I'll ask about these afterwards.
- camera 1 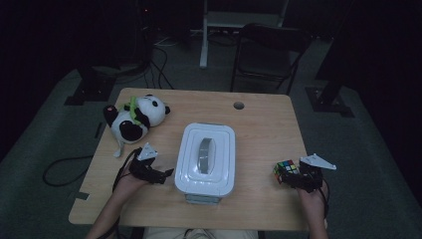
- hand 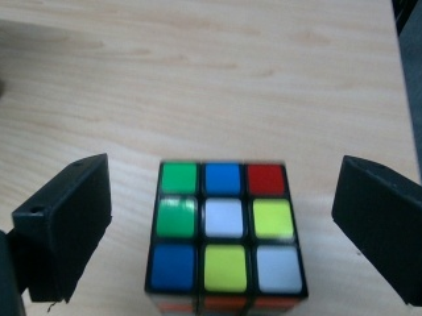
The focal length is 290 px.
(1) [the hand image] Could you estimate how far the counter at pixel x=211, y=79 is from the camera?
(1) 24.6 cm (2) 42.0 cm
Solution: 1
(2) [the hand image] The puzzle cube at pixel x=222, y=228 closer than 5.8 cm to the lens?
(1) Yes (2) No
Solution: 2
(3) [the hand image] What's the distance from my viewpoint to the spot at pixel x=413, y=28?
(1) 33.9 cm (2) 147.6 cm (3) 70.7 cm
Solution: 2
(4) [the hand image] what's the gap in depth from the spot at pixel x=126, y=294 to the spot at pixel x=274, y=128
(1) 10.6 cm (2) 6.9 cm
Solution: 2
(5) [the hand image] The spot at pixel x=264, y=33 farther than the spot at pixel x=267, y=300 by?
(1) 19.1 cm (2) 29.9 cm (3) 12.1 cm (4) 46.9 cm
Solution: 1
